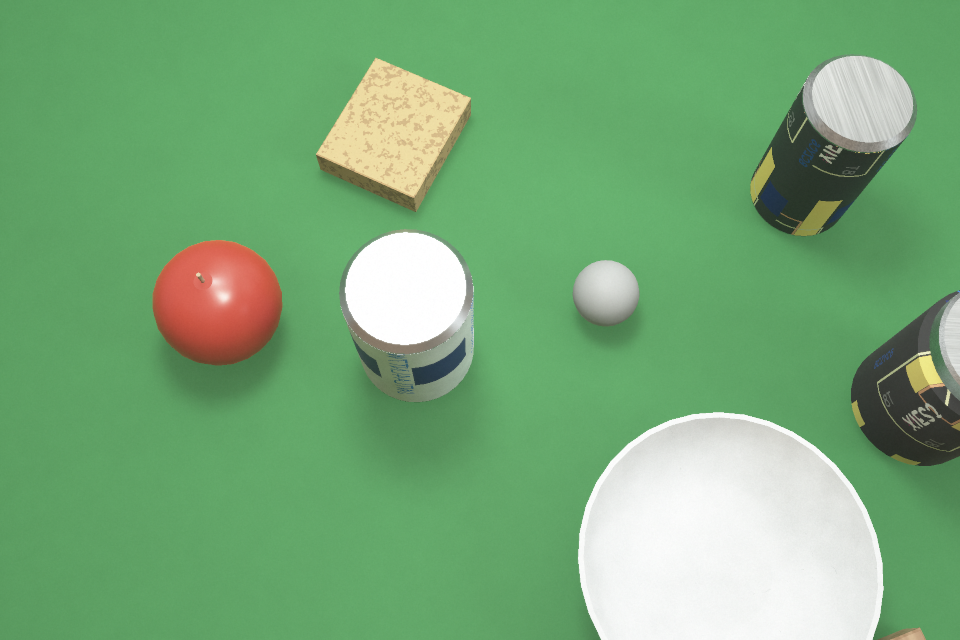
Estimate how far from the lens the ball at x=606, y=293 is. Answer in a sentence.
The z-distance from the camera to the ball at x=606, y=293 is 59.7 centimetres.
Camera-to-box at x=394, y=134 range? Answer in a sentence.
The box at x=394, y=134 appears at a camera distance of 65.6 centimetres.
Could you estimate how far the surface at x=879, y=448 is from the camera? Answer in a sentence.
The camera is separated from the surface at x=879, y=448 by 59.8 centimetres.
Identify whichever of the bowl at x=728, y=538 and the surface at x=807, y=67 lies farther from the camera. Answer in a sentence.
Between the bowl at x=728, y=538 and the surface at x=807, y=67, the more distant from the lens is the surface at x=807, y=67.
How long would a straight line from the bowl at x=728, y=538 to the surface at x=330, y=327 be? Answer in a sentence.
The vector from the bowl at x=728, y=538 to the surface at x=330, y=327 has a length of 28.6 centimetres.
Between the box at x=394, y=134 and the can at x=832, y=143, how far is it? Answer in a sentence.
The distance of the can at x=832, y=143 from the box at x=394, y=134 is about 28.3 centimetres.
